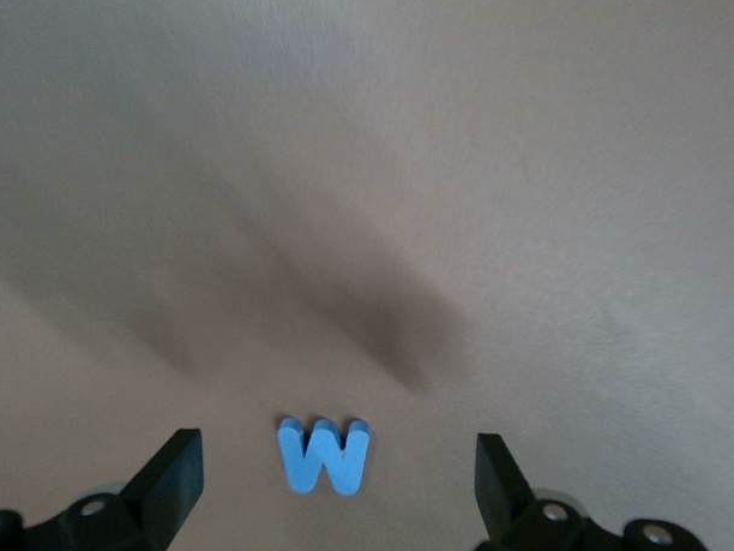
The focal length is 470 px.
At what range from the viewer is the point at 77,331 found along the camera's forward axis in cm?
20.0

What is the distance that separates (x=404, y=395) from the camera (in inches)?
7.71

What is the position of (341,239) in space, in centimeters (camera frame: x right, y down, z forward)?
(-1.0, -1.4, 18.3)

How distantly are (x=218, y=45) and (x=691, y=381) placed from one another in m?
0.226

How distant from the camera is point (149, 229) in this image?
0.188 m

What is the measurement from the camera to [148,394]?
8.03 inches

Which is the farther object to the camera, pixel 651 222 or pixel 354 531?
pixel 354 531

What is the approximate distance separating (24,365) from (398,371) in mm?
166

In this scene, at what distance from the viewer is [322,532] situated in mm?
213

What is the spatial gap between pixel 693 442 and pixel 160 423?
9.03 inches

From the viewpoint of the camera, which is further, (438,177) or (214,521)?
(214,521)

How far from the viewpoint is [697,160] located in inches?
6.61

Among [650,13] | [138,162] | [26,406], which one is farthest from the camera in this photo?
[26,406]

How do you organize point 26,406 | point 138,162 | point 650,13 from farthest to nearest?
point 26,406, point 138,162, point 650,13

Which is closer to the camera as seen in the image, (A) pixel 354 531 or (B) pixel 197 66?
(B) pixel 197 66

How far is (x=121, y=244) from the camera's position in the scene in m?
0.190

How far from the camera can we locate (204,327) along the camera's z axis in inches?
7.70

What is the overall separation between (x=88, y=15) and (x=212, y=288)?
0.111 metres

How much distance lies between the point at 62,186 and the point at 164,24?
76 millimetres

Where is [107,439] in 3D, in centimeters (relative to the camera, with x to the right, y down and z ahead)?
(-11.8, 7.5, 21.0)

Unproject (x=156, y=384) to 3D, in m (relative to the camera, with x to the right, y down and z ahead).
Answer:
(-0.092, 0.048, 0.203)

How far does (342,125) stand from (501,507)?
136 mm

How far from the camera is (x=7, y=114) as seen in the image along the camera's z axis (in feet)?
0.599
